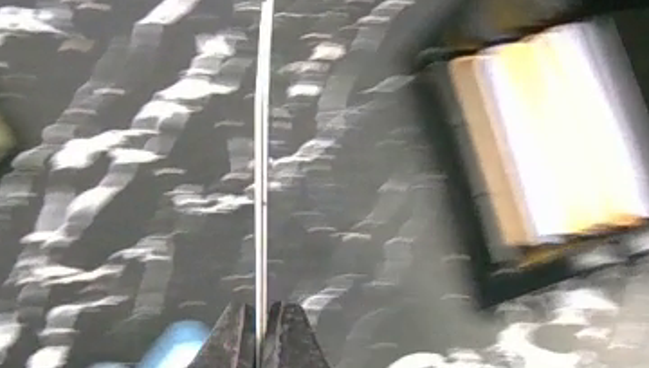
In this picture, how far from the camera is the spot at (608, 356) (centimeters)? 33.2 centimeters
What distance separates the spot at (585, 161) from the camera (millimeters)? 322 millimeters
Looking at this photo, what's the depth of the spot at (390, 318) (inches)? 14.1 inches
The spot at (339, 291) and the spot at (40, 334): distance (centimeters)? 16.2 centimeters
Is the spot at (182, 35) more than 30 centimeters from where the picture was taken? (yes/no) yes
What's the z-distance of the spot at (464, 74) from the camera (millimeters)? 342 millimeters
